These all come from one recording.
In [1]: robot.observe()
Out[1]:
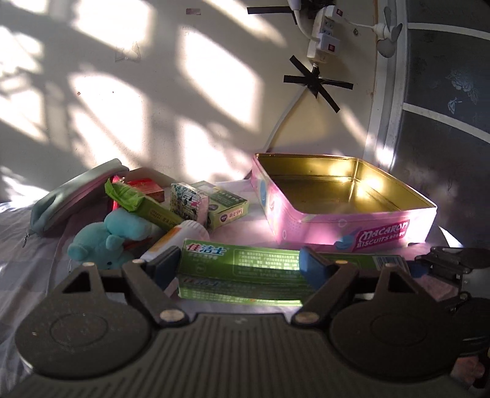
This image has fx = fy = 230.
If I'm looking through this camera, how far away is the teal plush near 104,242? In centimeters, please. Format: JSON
{"value_cm": 21.8}
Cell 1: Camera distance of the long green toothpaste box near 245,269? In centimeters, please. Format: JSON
{"value_cm": 13.2}
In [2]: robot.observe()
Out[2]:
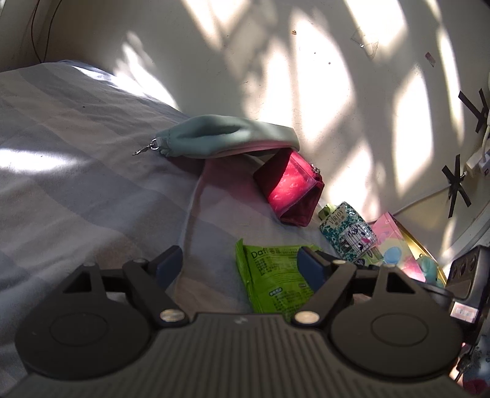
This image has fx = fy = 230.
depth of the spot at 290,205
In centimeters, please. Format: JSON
{"value_cm": 26.3}
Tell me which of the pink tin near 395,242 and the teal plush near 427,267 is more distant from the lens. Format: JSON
{"value": "pink tin"}
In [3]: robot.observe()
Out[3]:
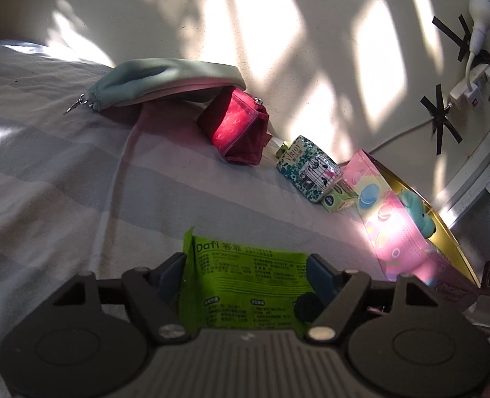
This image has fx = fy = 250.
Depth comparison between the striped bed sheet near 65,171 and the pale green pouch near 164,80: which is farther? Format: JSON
{"value": "pale green pouch"}
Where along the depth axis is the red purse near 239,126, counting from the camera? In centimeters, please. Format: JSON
{"value_cm": 27.4}
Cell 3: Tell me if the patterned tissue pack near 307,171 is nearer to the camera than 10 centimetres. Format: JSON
{"value": false}
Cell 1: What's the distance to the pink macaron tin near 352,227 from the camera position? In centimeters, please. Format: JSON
{"value_cm": 27.5}
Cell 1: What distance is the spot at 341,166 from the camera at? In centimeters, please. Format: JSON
{"value_cm": 57.2}
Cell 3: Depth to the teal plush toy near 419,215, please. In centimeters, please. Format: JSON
{"value_cm": 30.1}
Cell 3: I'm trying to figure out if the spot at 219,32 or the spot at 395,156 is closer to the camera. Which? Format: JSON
{"value": "spot at 219,32"}
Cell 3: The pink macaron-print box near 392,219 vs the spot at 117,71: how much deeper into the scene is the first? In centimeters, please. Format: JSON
{"value_cm": 12.9}
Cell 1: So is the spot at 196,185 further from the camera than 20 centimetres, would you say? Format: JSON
{"value": true}
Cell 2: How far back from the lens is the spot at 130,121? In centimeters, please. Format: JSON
{"value_cm": 26.3}
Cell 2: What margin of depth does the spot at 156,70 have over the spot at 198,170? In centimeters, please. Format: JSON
{"value_cm": 8.5}
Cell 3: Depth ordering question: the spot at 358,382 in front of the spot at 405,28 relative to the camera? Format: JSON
{"value": true}
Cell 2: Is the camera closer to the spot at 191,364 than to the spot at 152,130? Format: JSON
{"value": true}
